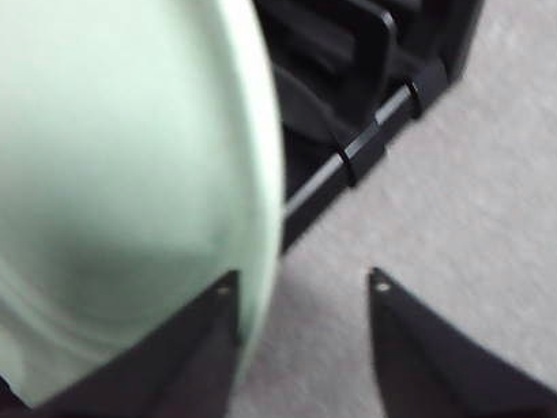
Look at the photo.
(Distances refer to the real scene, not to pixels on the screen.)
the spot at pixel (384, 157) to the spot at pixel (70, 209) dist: 158 mm
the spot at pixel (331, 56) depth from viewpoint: 283 mm
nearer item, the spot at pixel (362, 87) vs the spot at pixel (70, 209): The spot at pixel (70, 209)
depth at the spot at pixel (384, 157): 286 mm
